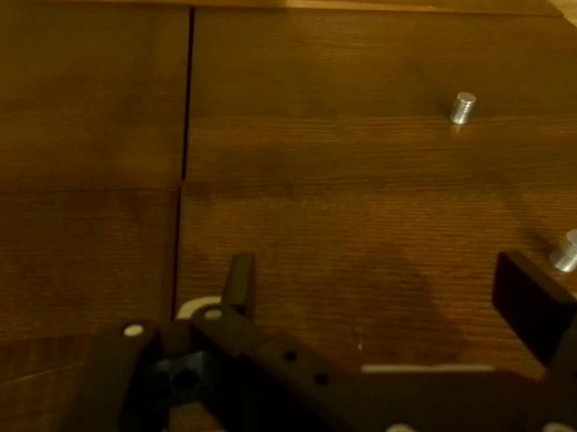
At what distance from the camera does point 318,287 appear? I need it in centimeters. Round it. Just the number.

19

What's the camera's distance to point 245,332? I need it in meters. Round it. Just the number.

0.11

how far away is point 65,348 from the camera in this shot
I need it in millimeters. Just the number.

167

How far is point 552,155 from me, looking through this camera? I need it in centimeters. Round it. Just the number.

27

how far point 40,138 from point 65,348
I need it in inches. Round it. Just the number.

5

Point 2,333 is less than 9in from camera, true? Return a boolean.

True

